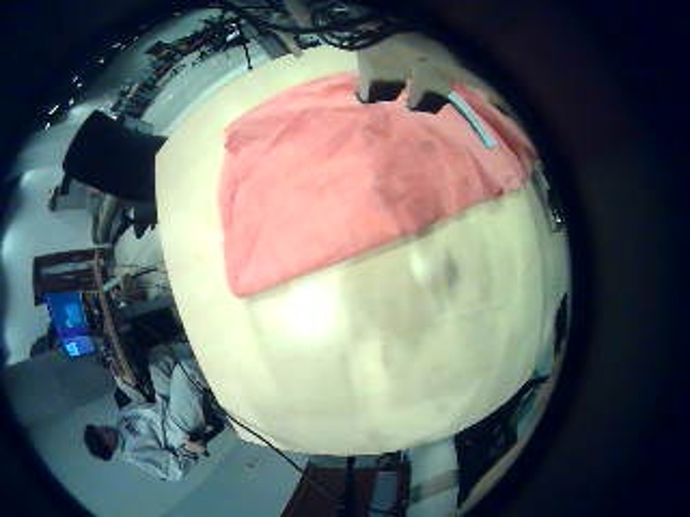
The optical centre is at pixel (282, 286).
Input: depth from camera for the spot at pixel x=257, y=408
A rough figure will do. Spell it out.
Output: twenty-five centimetres
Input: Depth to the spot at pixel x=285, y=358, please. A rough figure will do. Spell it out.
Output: twenty centimetres
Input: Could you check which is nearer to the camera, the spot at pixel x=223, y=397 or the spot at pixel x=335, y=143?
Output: the spot at pixel x=335, y=143
